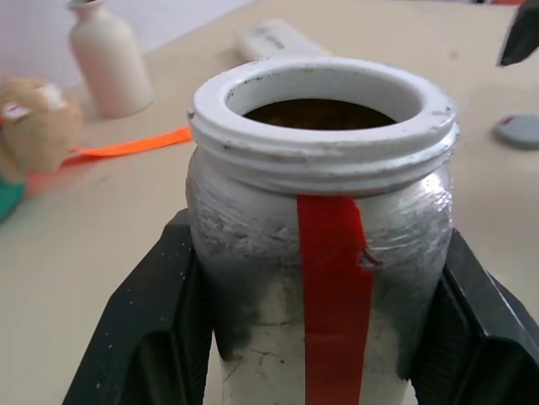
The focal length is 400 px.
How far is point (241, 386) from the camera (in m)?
0.077
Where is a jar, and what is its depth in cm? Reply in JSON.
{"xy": [256, 173], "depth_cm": 5.4}
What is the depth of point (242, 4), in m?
0.815
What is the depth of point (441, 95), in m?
0.064
